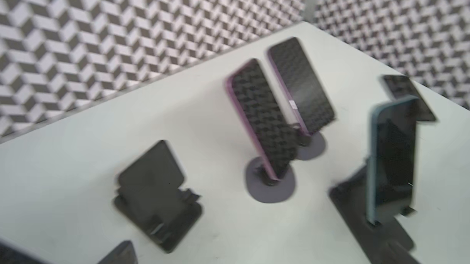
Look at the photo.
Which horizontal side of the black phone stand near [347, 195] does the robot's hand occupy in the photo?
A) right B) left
B
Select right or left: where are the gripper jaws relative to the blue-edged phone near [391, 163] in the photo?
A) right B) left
B
